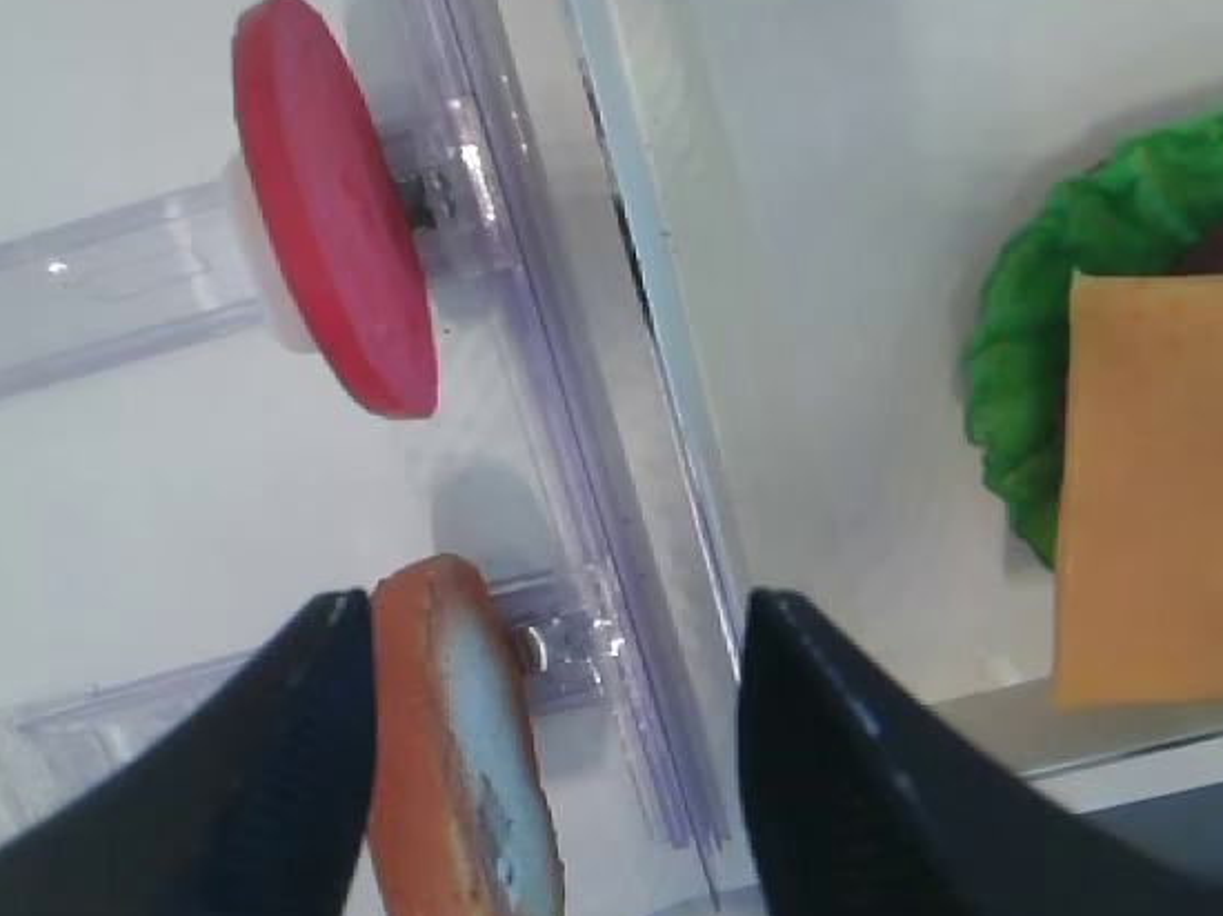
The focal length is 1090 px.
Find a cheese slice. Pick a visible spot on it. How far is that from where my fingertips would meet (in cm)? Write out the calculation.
Where the fingertips would meet: at (558, 633), depth: about 12.1 cm
Cheese slice: at (1157, 563), depth: about 21.6 cm
Ahead = object depth - fingertip depth = 21.6 - 12.1 = 9.5 cm
Right of the fingertips: about 11.8 cm
Down from the fingertips: about 0.8 cm
Total distance = sqrt(ahead^2 + right^2 + down^2) = sqrt(9.5^2 + 11.8^2 + 0.8^2) = 15.2 cm
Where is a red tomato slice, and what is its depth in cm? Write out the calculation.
Location: (327, 196)
Edges: (258, 6), (405, 416)
Apparent size = sqrt((405 - 258)^2 + (416 - 6)^2) = 436 px
Actual size: about 7.2 cm
Depth = focal length * actual size / apparent size = 1090 * 7.2 / 436 = 18.0 cm
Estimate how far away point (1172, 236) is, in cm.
22.8
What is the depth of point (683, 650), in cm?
27.9
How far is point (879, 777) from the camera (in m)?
0.080
